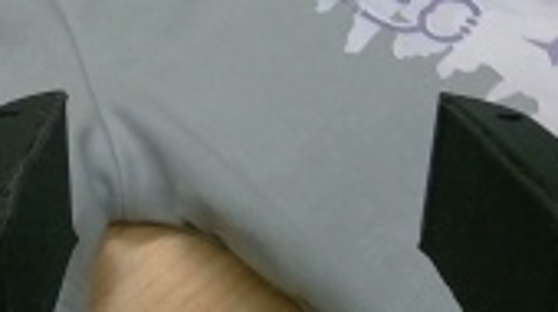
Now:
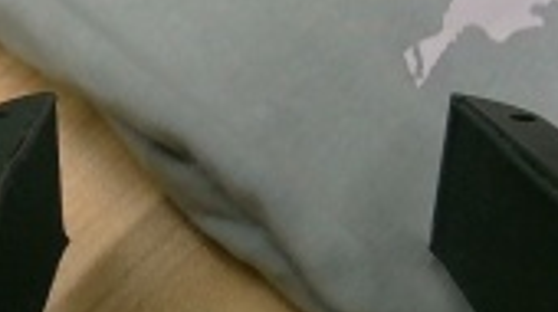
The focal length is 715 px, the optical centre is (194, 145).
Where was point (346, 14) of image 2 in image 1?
hidden
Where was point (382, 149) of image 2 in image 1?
out of view
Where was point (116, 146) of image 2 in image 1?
out of view
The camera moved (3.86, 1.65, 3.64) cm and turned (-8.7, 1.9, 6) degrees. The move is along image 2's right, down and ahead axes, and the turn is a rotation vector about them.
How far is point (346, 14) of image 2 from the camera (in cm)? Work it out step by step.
Same point in image 1: hidden, so can't triangulate
Depth ≈ 13.4 cm
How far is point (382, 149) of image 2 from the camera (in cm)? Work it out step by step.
Same point in image 1: out of view, so can't triangulate
Depth ≈ 12.2 cm
